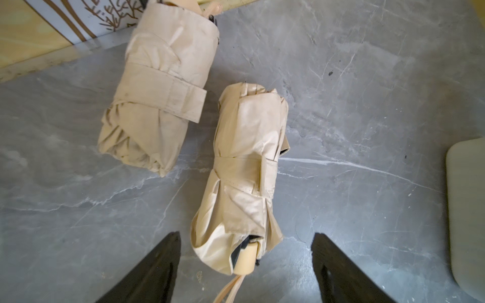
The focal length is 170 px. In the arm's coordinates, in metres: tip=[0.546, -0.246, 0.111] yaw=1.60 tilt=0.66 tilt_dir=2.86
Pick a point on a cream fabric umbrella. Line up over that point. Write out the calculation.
Cream fabric umbrella: at (172, 45)
Going straight down, the gripper lands at: (232, 222)
Error right in the image ≈ -0.052 m
Error up in the image ≈ 0.137 m
Image right, in the arm's axes = (cos(yaw), sin(yaw)) = (cos(1.60), sin(1.60)) = (-0.029, 1.000)
Image up, in the arm's axes = (-sin(yaw), cos(yaw)) = (-1.000, -0.029)
Move = error right × image right + error up × image up = -0.052 × (-0.029, 1.000) + 0.137 × (-1.000, -0.029) = (-0.135, -0.056) m
Target = tip + move = (0.546, -0.246) + (-0.135, -0.056) = (0.411, -0.302) m
Length of the move = √((-0.135)² + (-0.056)²) = 0.146 m
Already lined up (within 0.02 m)? 0.146 ≥ 0.02, so no
